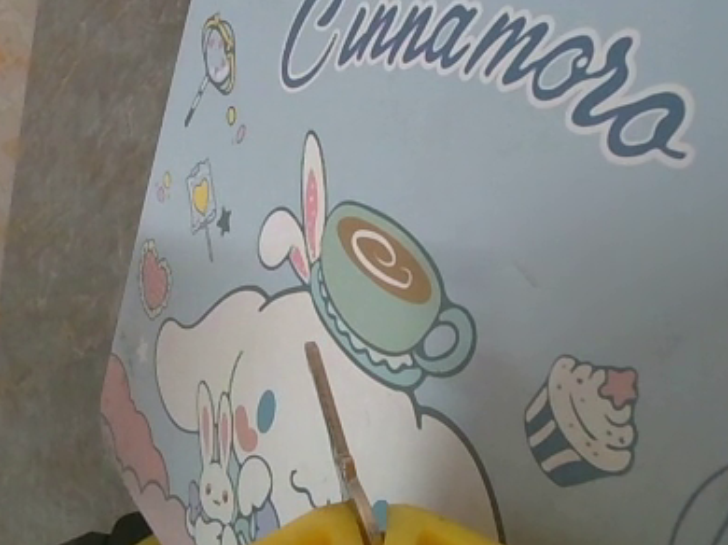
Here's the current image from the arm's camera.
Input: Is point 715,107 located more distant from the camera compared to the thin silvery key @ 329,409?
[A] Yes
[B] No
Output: B
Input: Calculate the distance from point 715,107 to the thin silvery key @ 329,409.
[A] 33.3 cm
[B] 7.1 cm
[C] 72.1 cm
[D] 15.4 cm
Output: B
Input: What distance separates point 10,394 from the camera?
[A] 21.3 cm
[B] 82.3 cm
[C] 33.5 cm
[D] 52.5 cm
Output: D
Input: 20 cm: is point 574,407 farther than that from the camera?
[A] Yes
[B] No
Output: B
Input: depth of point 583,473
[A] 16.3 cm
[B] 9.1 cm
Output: B
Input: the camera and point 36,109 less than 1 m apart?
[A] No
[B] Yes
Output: B
